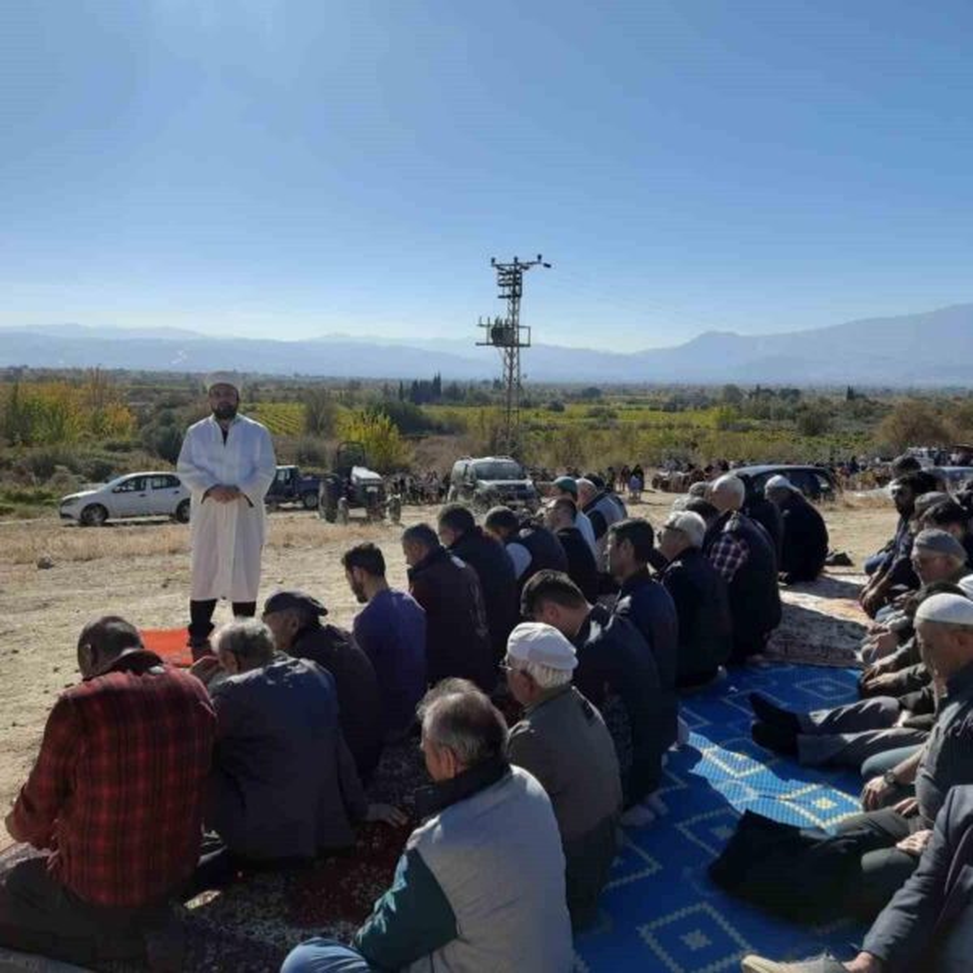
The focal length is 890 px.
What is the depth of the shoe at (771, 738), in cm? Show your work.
Opposite edges: (750, 734), (797, 745)
Actual span across the line of sight: about 23.9 cm
Span in the image = sqrt((797 - 750)^2 + (745 - 734)^2) = 48 px
Depth = focal length * actual span / span in the image = 890 * 23.9 / 48 = 443.1 cm
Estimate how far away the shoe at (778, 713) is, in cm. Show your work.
Opposite edges: (749, 702), (801, 730)
Actual span across the line of sight: about 30.1 cm
Span in the image = sqrt((801 - 749)^2 + (730 - 702)^2) = 59 px
Depth = focal length * actual span / span in the image = 890 * 30.1 / 59 = 454.1 cm
